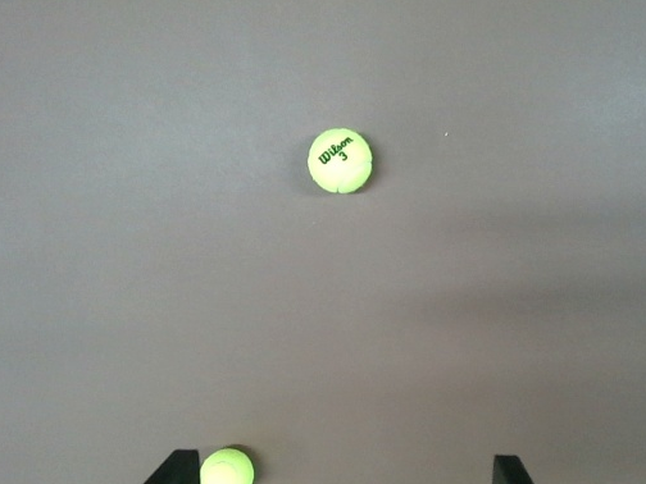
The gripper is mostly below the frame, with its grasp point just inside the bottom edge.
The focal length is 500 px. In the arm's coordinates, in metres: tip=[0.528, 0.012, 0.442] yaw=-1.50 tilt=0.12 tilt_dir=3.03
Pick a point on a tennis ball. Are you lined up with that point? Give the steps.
Tennis ball: pixel (339, 154)
Spot straight below the gripper: (377, 271)
Gap right in the image ≈ -0.035 m
Gap up in the image ≈ 0.134 m
Image right, in the arm's axes = (cos(yaw), sin(yaw)) = (cos(-1.50), sin(-1.50)) = (0.071, -0.997)
Image up, in the arm's axes = (-sin(yaw), cos(yaw)) = (0.997, 0.071)
Move = gap right × image right + gap up × image up = -0.035 × (0.071, -0.997) + 0.134 × (0.997, 0.071) = (0.131, 0.044) m
New position = tip + move = (0.528, 0.012) + (0.131, 0.044) = (0.659, 0.056) m
Length of the move = √(0.131² + 0.044²) = 0.138 m
Lined up (within 0.02 m)? 0.138 ≥ 0.02, so no
